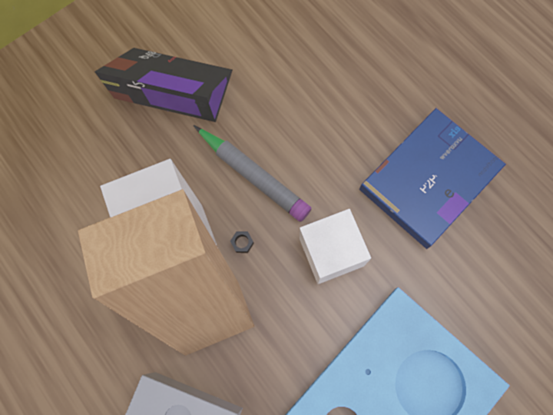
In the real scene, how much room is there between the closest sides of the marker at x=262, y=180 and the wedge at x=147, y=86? 0.010 meters
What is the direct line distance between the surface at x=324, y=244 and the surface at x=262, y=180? 0.078 meters
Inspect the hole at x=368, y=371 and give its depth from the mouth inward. 0.004 meters
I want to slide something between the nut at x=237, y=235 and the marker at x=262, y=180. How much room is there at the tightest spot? 0.032 meters
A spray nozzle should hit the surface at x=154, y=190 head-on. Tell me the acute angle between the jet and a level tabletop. 90°
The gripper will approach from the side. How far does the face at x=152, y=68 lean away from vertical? 49°
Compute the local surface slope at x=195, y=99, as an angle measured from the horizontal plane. 90°
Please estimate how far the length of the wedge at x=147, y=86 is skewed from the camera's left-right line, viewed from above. 15°
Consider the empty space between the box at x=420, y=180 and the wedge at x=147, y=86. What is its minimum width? 0.135 meters
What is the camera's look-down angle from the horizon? 75°
